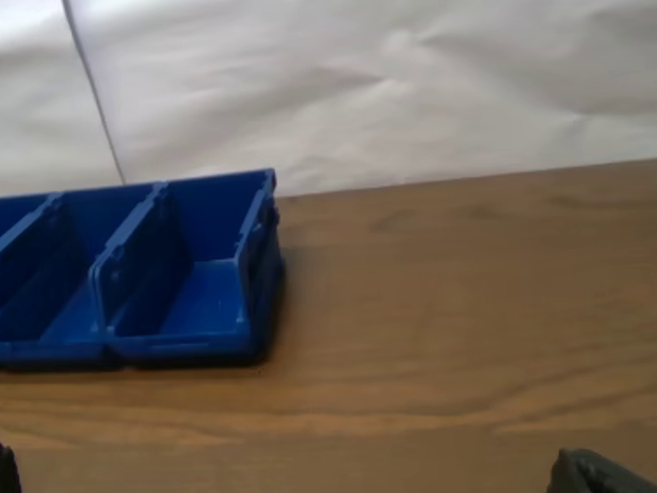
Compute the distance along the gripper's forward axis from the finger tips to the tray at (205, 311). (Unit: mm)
306
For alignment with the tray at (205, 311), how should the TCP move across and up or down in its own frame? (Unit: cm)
7.1 left, 16.4 down
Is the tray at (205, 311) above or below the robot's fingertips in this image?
above
